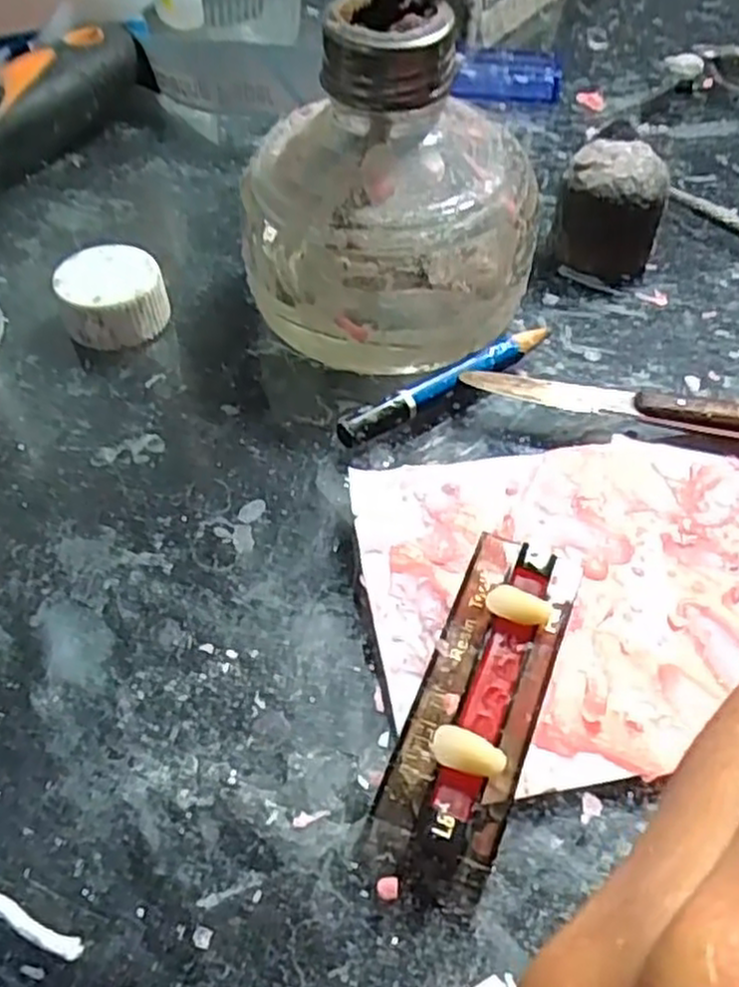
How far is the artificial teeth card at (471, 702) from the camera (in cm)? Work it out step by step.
Edges: (530, 546), (413, 901)
Physical span across the view ≈ 6.9 cm
Span in the image = √((530 − 413)² + (901 − 546)²) = 374 px
Focal length ≈ 780 px
Distance from the camera = focal length × physical span ÷ span in the image = 780 × 6.9 ÷ 374 = 14.4 cm
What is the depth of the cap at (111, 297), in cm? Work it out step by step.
Edges: (55, 297), (168, 297)
Physical span across the view ≈ 3.1 cm
Span in the image = 168 − 55 = 113 px
Distance from the camera = focal length × physical span ÷ span in the image = 780 × 3.1 ÷ 113 = 21.4 cm
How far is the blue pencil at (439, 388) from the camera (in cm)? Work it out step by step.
Edges: (337, 437), (547, 336)
Physical span across the view ≈ 5.9 cm
Span in the image = √((547 − 337)² + (437 − 336)²) = 233 px
Distance from the camera = focal length × physical span ÷ span in the image = 780 × 5.9 ÷ 233 = 19.8 cm
